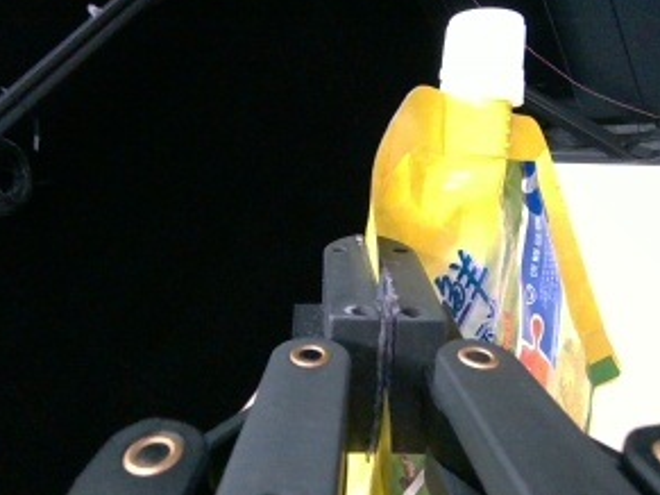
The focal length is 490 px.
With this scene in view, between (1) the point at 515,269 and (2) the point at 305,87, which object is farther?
(2) the point at 305,87

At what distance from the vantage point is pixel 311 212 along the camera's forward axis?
3.740ft

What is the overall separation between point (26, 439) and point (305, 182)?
0.747 meters

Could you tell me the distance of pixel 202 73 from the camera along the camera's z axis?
944 millimetres

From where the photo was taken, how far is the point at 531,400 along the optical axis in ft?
0.211

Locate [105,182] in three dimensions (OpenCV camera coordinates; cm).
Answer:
(-41.1, -11.9, 88.7)

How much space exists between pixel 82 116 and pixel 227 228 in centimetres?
34.5

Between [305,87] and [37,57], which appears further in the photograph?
[305,87]

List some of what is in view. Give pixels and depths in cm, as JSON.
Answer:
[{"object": "pouch", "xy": [481, 250], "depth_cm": 14.0}]

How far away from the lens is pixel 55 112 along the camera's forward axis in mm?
813

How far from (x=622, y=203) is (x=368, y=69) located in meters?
0.866

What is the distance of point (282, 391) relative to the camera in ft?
0.216

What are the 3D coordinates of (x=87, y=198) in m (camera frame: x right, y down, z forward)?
(-0.439, -0.088, 0.875)

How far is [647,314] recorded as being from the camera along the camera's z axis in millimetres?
327

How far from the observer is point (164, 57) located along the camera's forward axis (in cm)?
89.5

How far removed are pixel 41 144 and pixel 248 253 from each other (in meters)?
0.443

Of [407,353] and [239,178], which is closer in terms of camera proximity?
[407,353]

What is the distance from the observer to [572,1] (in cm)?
119.9
